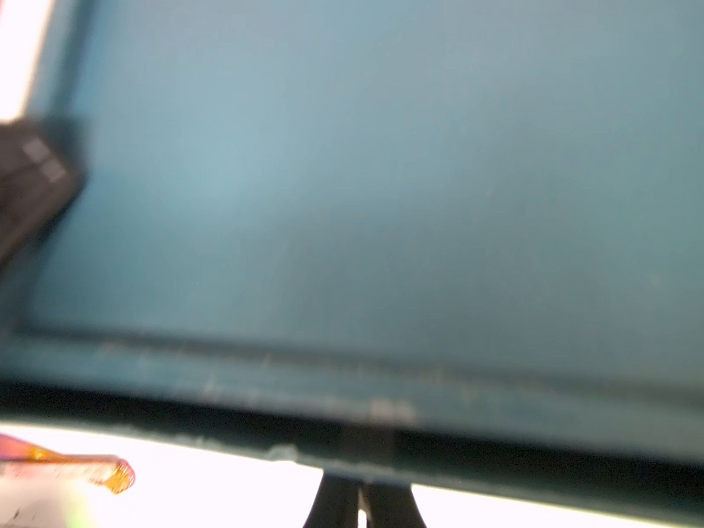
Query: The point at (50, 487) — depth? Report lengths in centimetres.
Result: The point at (50, 487) appears at a camera distance of 29.9 cm.
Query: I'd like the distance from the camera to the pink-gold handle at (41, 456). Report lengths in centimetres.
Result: In this image, the depth of the pink-gold handle at (41, 456) is roughly 30.3 cm.
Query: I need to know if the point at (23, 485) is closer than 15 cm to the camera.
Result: no
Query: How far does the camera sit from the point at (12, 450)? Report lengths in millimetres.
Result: The depth of the point at (12, 450) is 310 mm.
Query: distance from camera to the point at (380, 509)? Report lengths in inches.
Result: The point at (380, 509) sits 2.5 in from the camera.
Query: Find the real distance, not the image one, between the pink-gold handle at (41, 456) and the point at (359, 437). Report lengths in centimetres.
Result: The pink-gold handle at (41, 456) and the point at (359, 437) are 42.0 cm apart.
